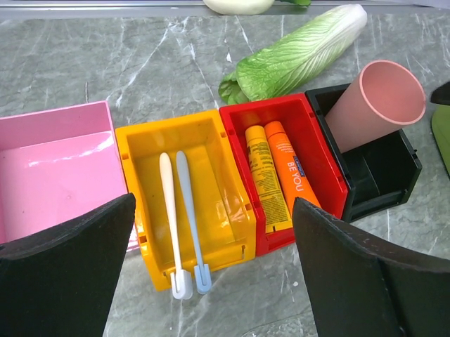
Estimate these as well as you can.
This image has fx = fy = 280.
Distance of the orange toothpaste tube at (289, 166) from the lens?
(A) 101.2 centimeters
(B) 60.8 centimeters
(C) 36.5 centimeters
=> (C)
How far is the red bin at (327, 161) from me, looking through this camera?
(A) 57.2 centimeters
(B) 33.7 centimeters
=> (B)
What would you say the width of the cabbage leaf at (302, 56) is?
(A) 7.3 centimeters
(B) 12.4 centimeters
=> (A)
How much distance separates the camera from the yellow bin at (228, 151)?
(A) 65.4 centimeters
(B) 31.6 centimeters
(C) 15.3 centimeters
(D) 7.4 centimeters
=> (B)
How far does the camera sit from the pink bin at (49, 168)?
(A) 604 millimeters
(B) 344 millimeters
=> (B)
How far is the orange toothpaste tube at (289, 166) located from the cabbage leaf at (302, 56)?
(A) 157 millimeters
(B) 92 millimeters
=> (A)
